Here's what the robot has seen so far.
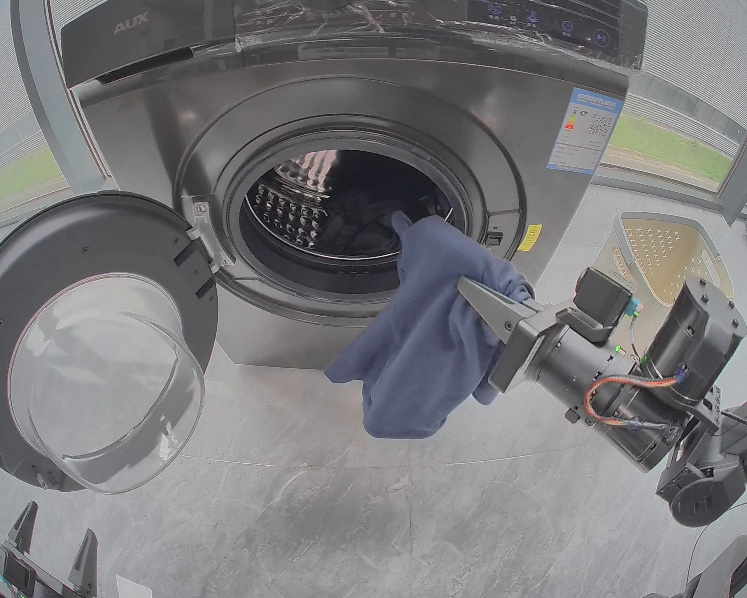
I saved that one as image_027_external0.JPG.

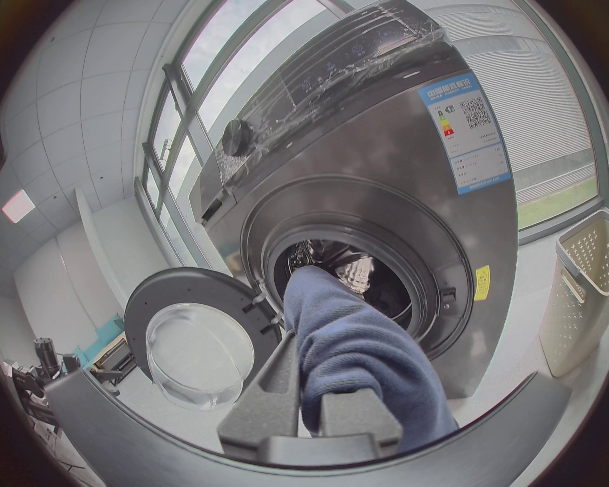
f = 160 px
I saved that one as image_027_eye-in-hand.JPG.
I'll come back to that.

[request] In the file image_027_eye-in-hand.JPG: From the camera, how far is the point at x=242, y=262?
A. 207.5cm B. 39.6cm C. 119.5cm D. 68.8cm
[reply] B. 39.6cm
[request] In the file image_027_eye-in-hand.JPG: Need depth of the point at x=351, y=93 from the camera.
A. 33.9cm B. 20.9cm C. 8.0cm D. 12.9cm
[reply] D. 12.9cm
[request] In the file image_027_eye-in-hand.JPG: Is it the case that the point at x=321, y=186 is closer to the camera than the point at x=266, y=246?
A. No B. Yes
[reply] B. Yes
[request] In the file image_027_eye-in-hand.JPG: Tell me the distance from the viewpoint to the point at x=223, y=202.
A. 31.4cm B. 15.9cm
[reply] A. 31.4cm
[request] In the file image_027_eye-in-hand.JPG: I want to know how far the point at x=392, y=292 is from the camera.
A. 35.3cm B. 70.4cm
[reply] A. 35.3cm
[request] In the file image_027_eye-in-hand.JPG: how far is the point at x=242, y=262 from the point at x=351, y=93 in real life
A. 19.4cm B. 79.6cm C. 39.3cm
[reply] C. 39.3cm
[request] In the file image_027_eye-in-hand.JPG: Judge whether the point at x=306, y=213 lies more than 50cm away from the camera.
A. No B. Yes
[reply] A. No
